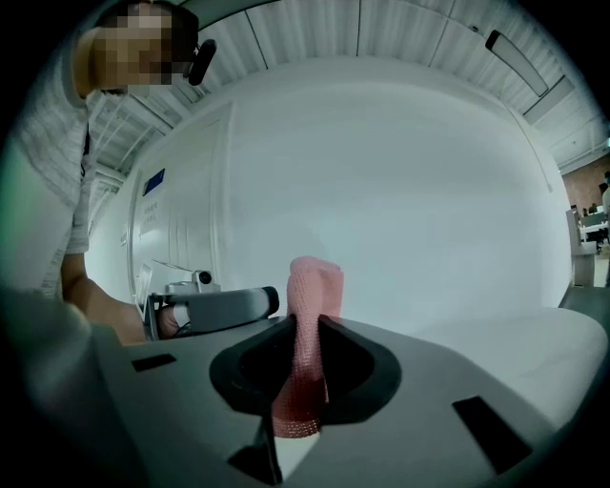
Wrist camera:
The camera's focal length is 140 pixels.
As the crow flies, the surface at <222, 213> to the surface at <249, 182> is 16.4 cm.
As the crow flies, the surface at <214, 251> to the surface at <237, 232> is 12.9 cm.
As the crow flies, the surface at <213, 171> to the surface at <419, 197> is 86.8 cm.
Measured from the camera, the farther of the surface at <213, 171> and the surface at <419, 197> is the surface at <213, 171>.
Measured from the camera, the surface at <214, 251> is 51.2 cm away.
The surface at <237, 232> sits 50.4 cm from the camera.
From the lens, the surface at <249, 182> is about 51.7 cm away.
